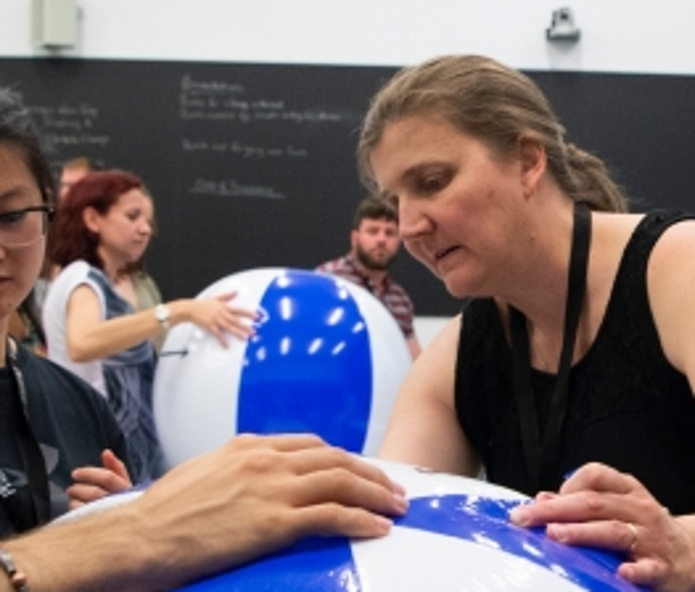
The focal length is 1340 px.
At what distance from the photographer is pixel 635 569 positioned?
102 cm

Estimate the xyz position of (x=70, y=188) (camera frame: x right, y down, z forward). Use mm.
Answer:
(-895, -340, 4483)

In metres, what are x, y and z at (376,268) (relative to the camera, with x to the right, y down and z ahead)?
(0.15, -0.13, 6.60)

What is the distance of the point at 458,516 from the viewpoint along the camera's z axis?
100 centimetres

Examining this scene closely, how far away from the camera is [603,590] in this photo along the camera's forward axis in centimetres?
94

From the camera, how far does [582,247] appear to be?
5.27ft

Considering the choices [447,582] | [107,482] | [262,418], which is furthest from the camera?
[262,418]

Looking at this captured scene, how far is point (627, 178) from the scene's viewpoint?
29.4ft

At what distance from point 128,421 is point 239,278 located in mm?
558

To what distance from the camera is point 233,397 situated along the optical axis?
3.85m

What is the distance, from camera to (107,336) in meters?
3.93

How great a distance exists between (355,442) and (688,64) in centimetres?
604

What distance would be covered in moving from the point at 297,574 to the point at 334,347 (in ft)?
9.71

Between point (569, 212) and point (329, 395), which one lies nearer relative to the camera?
point (569, 212)

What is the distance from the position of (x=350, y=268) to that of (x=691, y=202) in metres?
3.35

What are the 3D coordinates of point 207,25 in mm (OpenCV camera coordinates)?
(-884, -1721, 8875)

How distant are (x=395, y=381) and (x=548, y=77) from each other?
545cm

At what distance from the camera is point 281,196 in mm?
8910

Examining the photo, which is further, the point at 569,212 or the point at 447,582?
the point at 569,212

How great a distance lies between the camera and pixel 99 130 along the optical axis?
8801mm

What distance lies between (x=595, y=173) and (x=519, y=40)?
7.36 m

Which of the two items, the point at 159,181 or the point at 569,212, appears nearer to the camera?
the point at 569,212

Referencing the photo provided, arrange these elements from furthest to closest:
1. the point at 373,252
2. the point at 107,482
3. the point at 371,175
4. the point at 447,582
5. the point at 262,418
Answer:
1. the point at 373,252
2. the point at 262,418
3. the point at 371,175
4. the point at 107,482
5. the point at 447,582
